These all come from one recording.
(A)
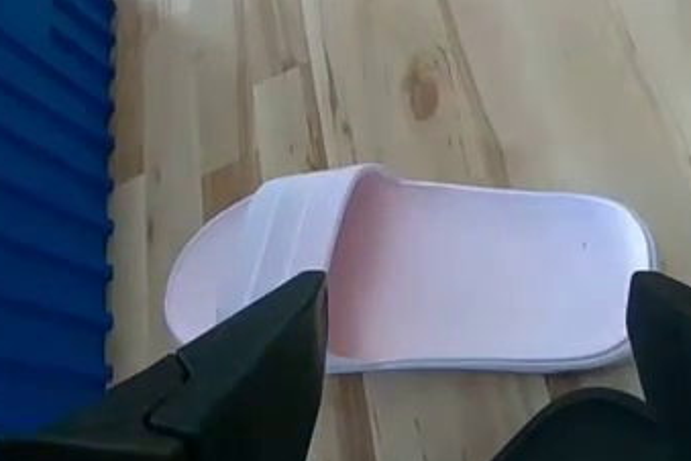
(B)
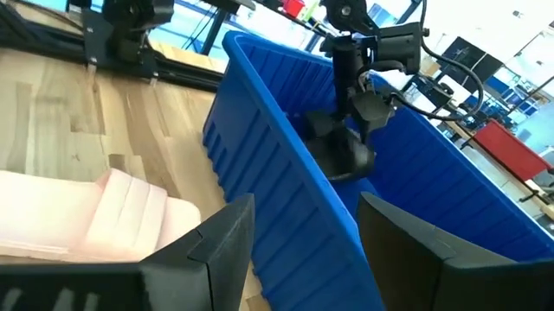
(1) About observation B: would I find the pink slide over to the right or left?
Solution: left
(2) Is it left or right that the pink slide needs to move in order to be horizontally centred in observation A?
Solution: left
